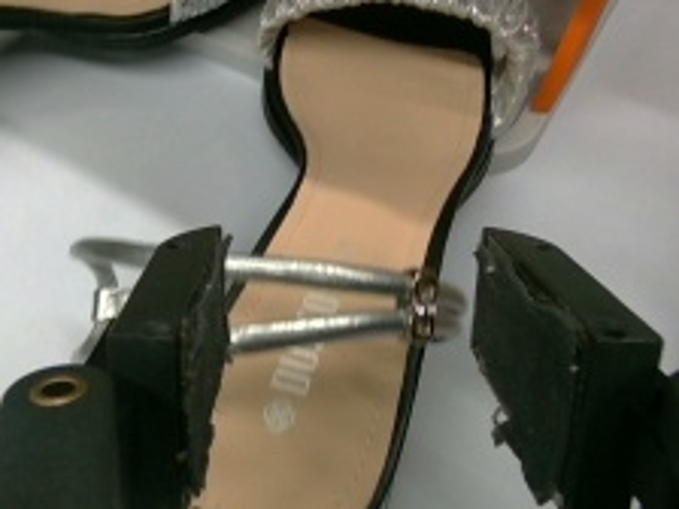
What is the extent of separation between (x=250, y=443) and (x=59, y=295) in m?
0.110

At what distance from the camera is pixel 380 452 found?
146mm

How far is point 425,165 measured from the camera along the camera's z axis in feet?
0.699

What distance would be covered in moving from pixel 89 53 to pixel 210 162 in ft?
0.286

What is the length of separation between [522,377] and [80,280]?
0.583ft

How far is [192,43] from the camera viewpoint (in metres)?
0.279

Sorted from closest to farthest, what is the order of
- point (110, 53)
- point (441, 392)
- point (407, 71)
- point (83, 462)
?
point (83, 462), point (441, 392), point (407, 71), point (110, 53)

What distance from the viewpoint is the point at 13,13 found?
0.246 meters

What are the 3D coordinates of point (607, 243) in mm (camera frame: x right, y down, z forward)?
(93, -4, 237)

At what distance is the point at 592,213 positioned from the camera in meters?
0.244

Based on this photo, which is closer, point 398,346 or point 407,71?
point 398,346

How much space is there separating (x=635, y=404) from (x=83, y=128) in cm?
23.9

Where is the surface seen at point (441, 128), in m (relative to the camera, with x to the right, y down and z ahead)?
(0.034, -0.043, 0.224)

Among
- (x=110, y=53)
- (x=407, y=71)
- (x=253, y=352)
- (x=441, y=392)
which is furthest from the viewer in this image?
(x=110, y=53)

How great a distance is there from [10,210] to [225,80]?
102 mm

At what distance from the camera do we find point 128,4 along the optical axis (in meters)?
0.258

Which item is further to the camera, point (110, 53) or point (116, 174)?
point (110, 53)

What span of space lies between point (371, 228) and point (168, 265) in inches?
4.23

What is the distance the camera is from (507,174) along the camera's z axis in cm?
25.2

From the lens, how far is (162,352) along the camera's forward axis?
2.81 inches

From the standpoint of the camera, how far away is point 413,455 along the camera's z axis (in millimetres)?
197

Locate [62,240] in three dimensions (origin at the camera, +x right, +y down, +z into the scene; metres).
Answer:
(-0.100, -0.005, 0.231)
